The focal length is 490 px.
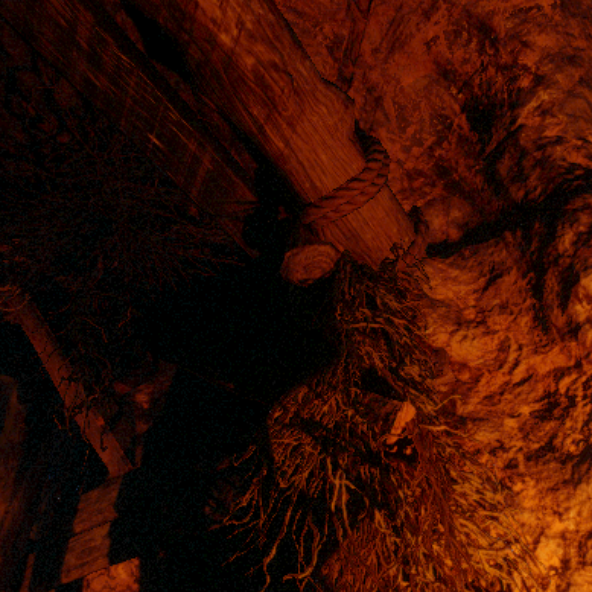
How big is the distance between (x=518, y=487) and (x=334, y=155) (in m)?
1.52

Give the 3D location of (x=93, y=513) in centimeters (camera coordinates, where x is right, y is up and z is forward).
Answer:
(-115, -128, 298)

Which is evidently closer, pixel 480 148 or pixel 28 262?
pixel 480 148

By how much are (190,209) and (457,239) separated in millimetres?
1568

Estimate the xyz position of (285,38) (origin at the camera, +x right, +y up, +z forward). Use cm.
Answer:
(-2, 88, 176)

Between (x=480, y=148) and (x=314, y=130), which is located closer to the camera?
(x=314, y=130)

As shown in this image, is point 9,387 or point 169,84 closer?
point 169,84

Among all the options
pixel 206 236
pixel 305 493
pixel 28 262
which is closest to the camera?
pixel 305 493

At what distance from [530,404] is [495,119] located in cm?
132

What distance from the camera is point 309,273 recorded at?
231 cm

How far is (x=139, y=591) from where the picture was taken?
2707 millimetres

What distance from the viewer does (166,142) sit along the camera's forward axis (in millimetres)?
2439

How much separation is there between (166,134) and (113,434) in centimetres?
185

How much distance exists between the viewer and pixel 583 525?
1619 millimetres

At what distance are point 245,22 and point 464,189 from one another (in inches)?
53.2

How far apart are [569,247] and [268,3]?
1.45 metres

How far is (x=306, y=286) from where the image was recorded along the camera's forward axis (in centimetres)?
237

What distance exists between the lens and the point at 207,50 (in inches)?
67.3

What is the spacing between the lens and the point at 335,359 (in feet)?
6.33

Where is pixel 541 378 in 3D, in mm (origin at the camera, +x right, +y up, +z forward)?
(1062, -358, 1953)

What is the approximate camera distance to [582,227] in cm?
187

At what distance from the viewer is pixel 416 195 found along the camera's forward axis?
98.1 inches

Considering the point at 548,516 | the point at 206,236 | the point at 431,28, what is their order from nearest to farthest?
the point at 548,516, the point at 431,28, the point at 206,236
